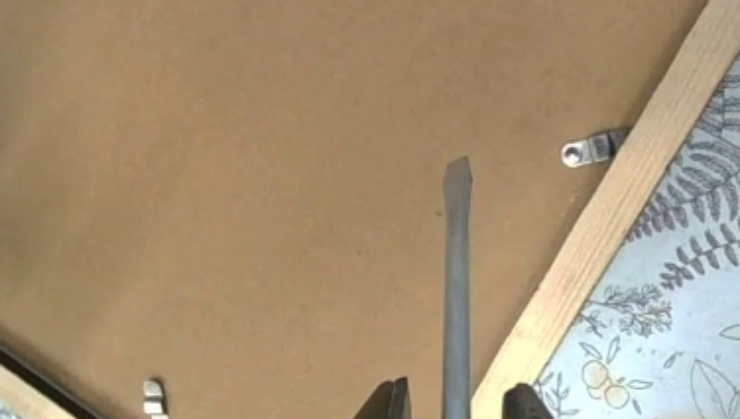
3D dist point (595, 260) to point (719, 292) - 41 millimeters.
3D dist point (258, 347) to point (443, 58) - 124 millimeters.
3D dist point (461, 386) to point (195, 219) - 192 millimeters.
